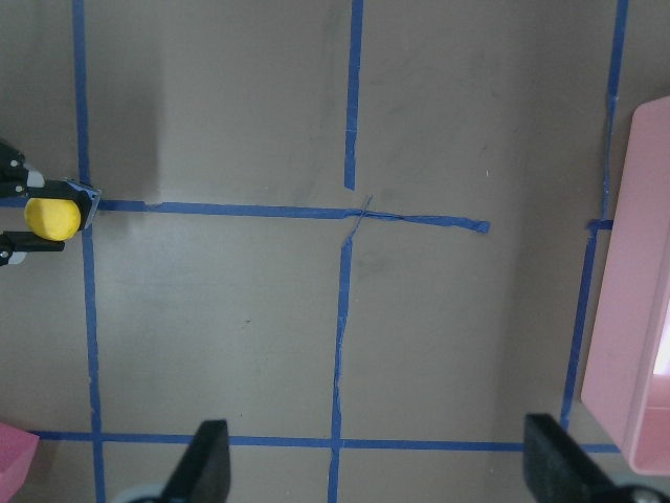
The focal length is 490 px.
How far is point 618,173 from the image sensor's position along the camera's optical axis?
45.2 centimetres

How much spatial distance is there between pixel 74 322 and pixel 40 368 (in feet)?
0.200

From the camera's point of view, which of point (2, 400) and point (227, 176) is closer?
point (227, 176)

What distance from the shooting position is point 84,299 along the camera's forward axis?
1.522 ft

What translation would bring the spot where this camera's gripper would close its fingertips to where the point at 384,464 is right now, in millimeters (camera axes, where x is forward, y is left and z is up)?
(344, -38, -162)

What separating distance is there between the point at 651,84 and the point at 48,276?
58.5 cm

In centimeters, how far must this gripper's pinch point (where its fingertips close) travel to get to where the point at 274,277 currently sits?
31.4

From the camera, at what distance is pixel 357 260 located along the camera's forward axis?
0.463 m

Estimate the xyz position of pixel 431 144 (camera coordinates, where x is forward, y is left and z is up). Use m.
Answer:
(0.444, -0.087, 0.100)

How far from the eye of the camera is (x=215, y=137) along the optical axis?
43.8 centimetres

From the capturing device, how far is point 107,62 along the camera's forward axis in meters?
0.424

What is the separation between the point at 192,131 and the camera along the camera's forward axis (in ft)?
1.433

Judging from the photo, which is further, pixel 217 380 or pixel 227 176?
pixel 217 380

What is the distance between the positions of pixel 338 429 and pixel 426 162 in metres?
0.278

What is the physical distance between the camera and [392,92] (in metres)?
0.434

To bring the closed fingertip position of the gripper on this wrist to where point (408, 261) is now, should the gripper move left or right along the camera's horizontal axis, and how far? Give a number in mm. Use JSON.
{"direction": "right", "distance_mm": 57}

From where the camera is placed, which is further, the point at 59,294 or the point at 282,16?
the point at 59,294

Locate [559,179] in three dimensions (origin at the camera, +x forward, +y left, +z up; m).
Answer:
(0.452, -0.208, 0.069)

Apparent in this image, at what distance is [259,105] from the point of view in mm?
434

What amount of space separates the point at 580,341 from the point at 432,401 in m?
0.159

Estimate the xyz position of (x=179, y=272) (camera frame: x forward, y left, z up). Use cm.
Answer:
(46.1, 14.9, -1.9)

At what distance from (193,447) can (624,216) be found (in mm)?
443

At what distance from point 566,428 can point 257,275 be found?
1.162ft

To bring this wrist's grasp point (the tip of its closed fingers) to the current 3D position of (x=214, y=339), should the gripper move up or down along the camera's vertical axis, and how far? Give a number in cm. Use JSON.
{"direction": "down", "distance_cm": 2.6}

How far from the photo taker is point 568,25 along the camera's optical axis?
0.427 meters
